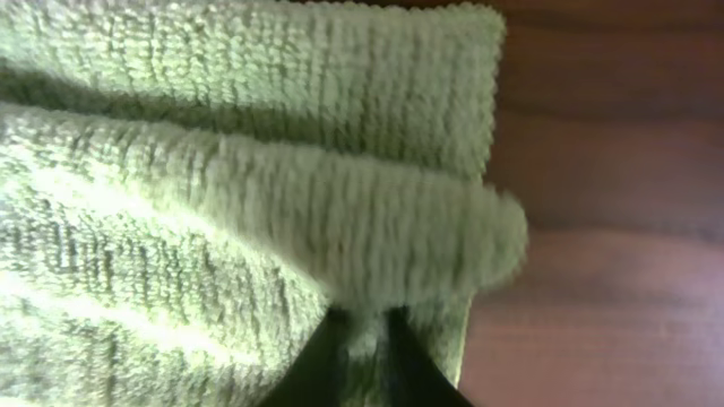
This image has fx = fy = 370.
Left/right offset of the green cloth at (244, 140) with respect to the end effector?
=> 0.025 meters to the left.
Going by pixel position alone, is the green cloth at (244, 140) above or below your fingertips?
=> Above.
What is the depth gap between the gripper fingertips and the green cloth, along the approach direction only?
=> 0.008 meters.
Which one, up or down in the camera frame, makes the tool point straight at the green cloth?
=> Up.
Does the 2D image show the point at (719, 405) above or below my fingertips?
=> Below.
